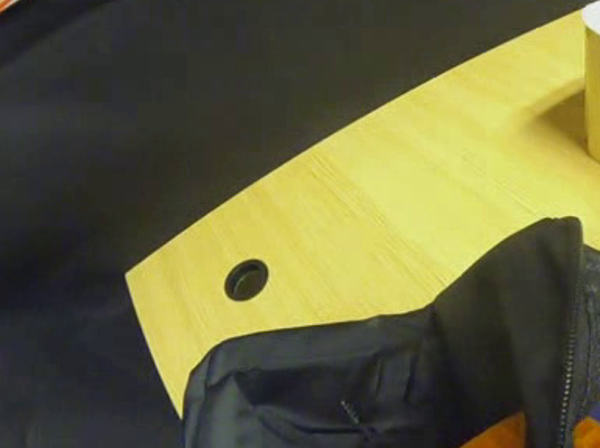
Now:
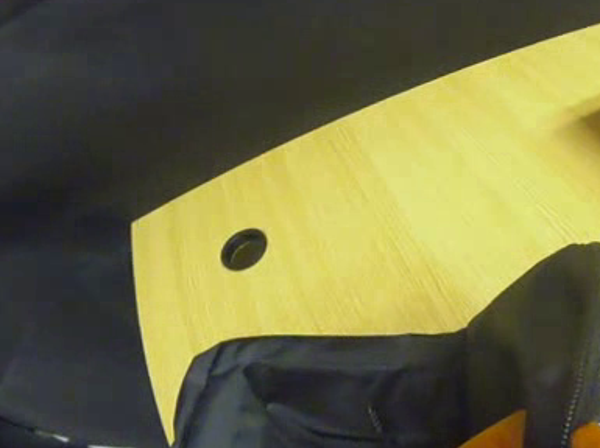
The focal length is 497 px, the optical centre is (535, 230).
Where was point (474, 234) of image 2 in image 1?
[464, 231]
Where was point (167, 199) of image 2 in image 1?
[158, 245]
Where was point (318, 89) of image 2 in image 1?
[290, 119]
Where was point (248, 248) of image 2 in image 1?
[250, 278]
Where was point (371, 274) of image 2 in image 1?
[377, 282]
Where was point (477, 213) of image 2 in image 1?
[463, 213]
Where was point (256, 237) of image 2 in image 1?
[256, 266]
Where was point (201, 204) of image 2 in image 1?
[194, 244]
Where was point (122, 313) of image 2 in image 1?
[130, 363]
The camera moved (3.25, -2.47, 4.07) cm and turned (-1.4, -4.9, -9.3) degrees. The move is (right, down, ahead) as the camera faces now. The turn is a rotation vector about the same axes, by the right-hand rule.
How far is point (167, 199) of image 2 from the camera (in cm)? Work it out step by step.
In image 1: (158, 245)
Lens distortion: too large to triangulate
Estimated depth ≈ 51.5 cm
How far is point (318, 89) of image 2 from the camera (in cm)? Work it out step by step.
In image 1: (290, 119)
Lens distortion: too large to triangulate
Estimated depth ≈ 53.7 cm
